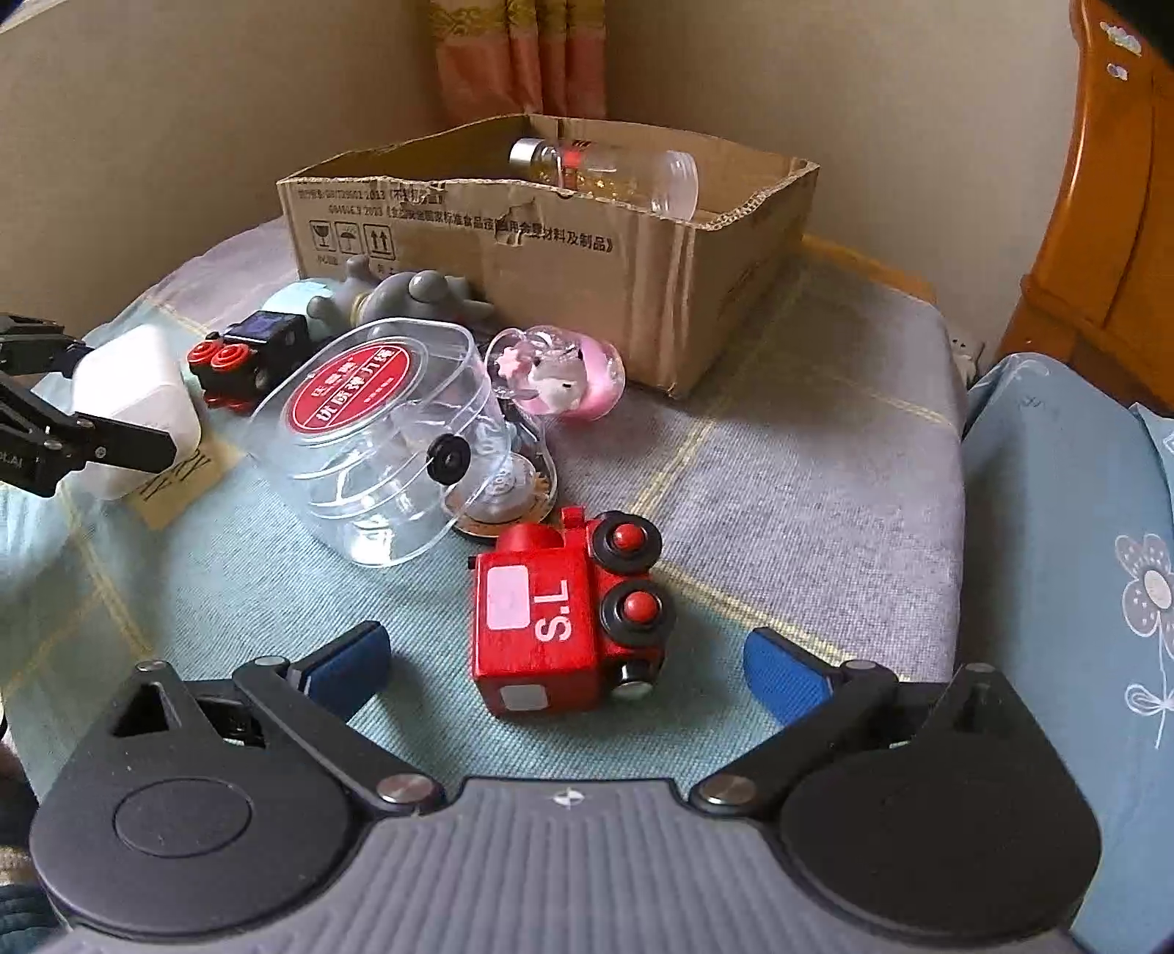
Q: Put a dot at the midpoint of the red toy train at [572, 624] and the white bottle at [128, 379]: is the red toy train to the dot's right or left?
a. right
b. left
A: a
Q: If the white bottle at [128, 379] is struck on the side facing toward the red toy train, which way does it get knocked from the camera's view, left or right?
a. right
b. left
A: b
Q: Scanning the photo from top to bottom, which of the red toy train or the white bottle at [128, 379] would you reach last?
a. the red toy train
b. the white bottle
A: a
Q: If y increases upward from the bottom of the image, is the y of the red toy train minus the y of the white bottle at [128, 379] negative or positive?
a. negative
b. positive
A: a
